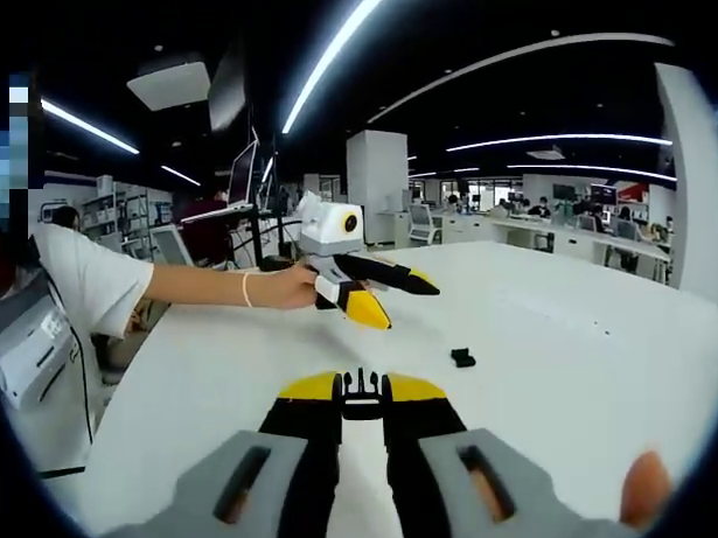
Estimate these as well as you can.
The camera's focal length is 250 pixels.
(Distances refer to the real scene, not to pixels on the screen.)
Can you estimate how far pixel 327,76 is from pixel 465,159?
3813 millimetres

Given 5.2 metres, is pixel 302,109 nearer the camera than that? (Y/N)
Y

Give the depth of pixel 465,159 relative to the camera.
5017 millimetres

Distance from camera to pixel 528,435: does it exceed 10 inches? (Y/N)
N

